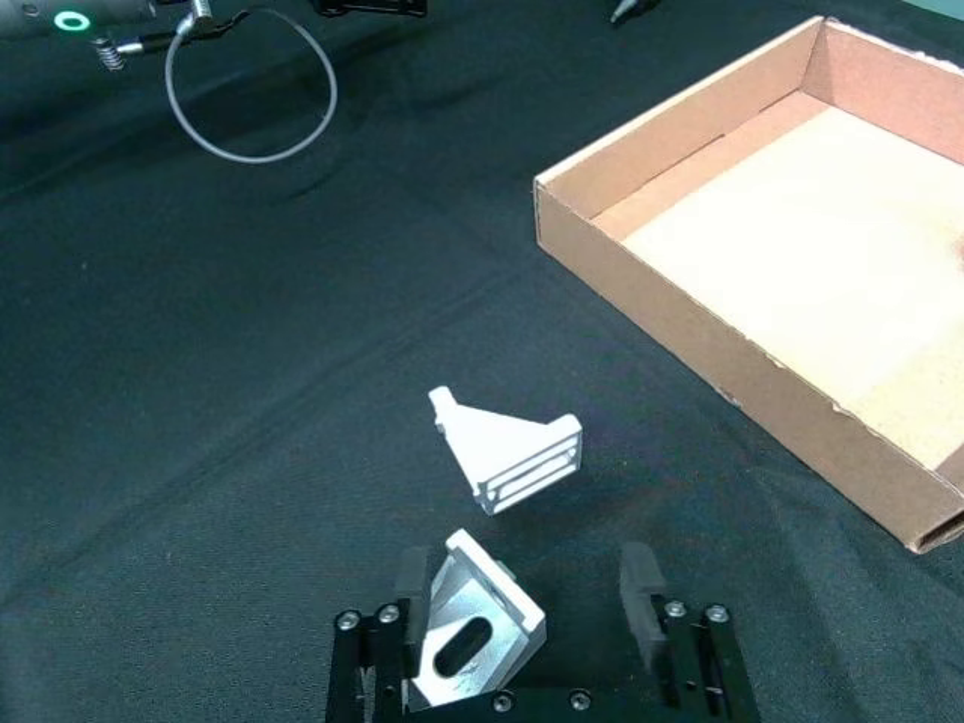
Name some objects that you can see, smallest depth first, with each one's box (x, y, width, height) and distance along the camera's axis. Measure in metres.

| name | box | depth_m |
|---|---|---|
| silver metal corner bracket | [408, 530, 139, 179] | 0.193 |
| white plastic part | [429, 387, 154, 128] | 0.195 |
| brown cardboard box | [535, 18, 429, 535] | 0.287 |

